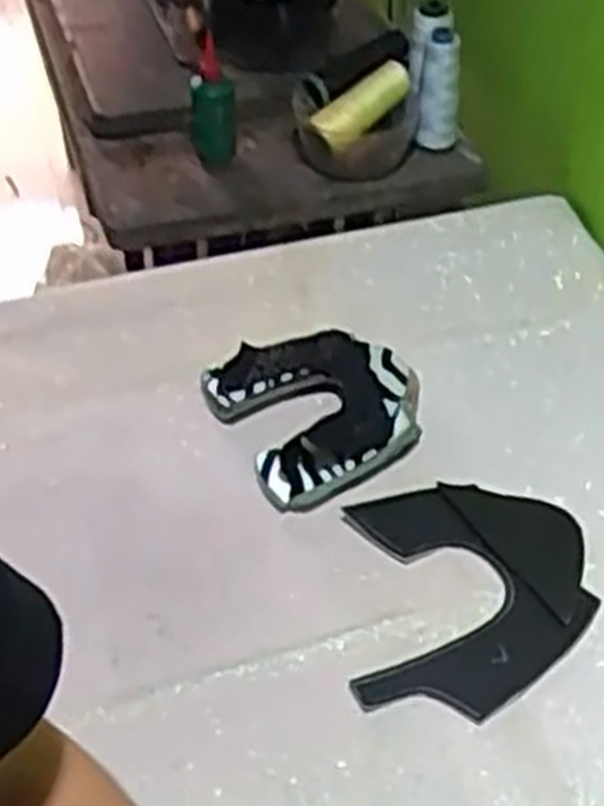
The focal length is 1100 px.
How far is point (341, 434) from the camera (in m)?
0.83
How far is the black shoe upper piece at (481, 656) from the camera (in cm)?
73.7
